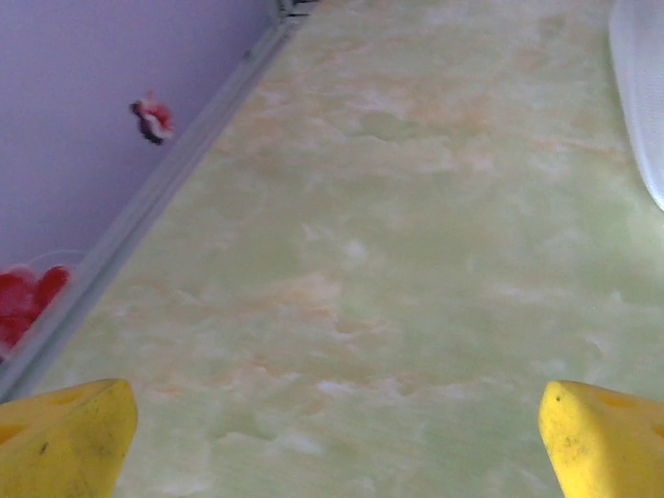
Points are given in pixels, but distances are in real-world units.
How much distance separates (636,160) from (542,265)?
0.08 m

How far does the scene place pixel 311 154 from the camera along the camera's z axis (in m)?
0.26

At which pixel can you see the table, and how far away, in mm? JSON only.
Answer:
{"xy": [395, 259], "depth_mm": 202}

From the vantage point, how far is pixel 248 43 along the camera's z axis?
0.43m

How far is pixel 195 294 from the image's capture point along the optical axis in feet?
0.70

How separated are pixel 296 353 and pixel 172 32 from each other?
0.31 metres

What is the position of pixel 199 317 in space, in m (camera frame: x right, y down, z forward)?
(-0.067, 0.035, 0.205)

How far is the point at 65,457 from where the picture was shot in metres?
0.07

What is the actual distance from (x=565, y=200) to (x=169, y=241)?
0.22 meters

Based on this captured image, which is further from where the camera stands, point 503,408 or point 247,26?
point 247,26

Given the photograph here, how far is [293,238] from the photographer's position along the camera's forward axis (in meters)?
0.22

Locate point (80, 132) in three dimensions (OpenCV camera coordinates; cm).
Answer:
(-18.1, -8.4, 29.1)

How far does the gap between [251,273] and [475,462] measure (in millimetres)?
133

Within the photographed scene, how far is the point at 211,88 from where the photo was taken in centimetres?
39.6

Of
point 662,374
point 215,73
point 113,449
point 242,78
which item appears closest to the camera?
point 113,449

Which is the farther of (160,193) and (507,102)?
(160,193)

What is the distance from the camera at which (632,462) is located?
67 millimetres

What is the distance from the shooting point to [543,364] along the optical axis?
0.16 metres
